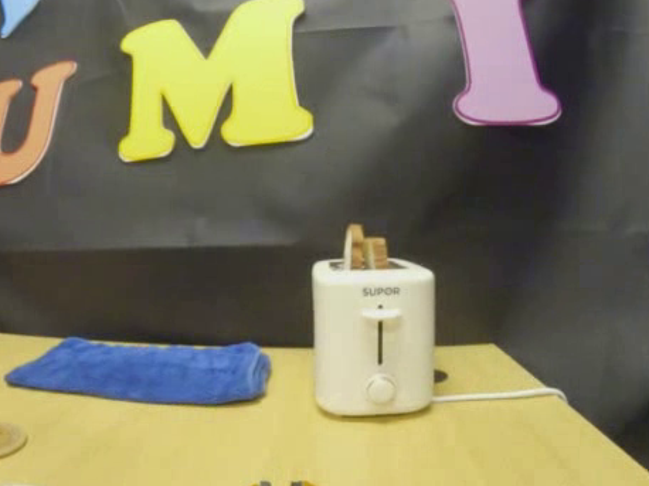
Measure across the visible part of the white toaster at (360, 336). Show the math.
Physical span ≈ 12.0 cm
Opposite edges: (313, 337), (432, 335)
Span in pixels = √((432 − 313)² + (337 − 335)²) = 119 px
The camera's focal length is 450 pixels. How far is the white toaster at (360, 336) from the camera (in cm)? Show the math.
Depth = focal length × physical span / span in pixels = 450 × 12.0 / 119 = 45.4 cm
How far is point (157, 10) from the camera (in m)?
0.694
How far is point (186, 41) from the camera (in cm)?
68.3
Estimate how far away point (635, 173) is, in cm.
49.1
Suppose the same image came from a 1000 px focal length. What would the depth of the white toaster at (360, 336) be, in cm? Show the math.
Depth = focal length × physical span / span in pixels = 1000 × 12.0 / 119 = 100.8 cm
